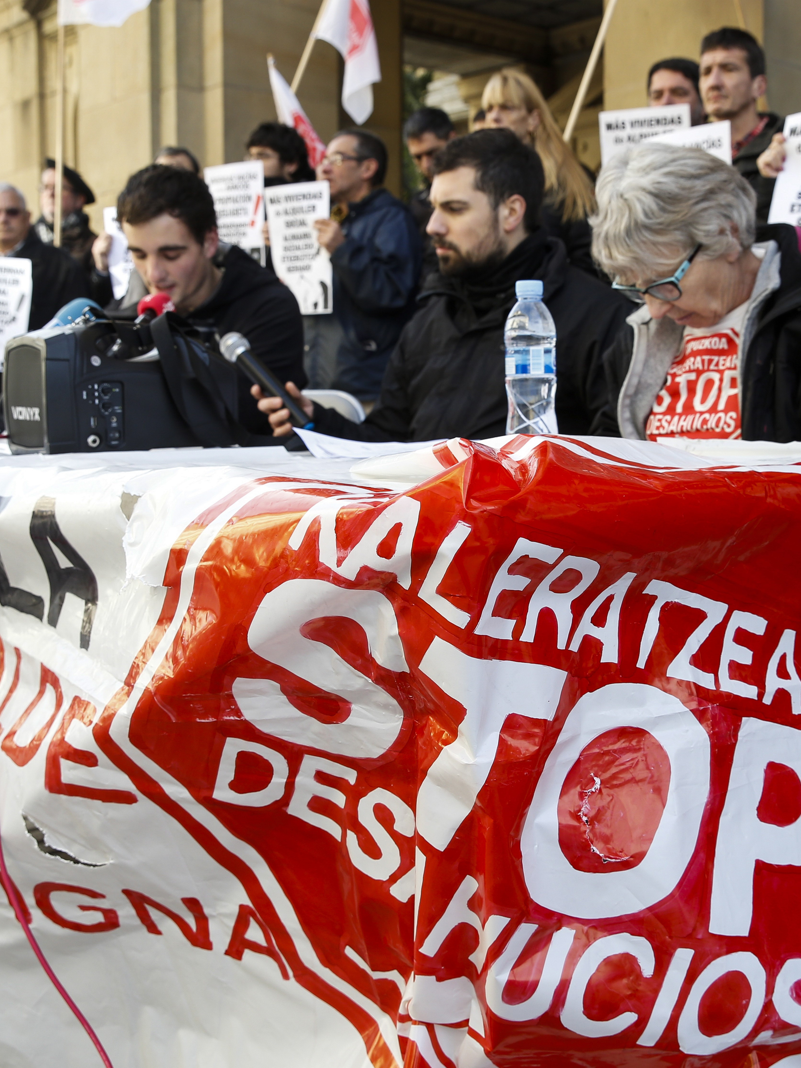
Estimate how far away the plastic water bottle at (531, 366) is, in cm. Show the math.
Edges: (529, 279), (532, 433)
Physical size: about 38.6 cm
Apparent size = sqrt((532 - 529)^2 + (433 - 279)^2) = 154 px
Focal length: about 1230 px
Depth = focal length * physical size / apparent size = 1230 * 38.6 / 154 = 308.3 cm
